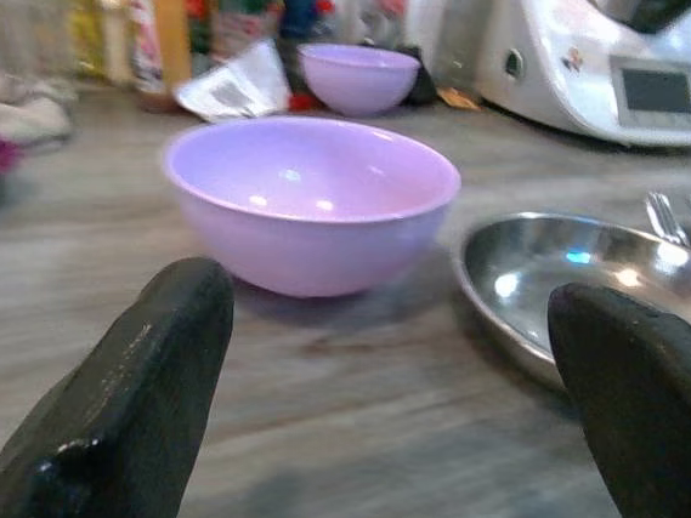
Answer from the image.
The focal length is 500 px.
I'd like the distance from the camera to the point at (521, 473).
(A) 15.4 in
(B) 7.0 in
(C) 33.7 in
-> (B) 7.0 in
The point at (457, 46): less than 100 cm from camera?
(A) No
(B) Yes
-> (B) Yes
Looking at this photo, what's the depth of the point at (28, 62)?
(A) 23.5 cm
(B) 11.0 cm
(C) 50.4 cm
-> (C) 50.4 cm
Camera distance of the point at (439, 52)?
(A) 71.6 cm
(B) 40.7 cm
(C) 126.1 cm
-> (A) 71.6 cm
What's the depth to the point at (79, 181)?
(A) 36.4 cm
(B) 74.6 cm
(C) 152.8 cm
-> (A) 36.4 cm
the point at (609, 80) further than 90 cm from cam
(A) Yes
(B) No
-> (B) No
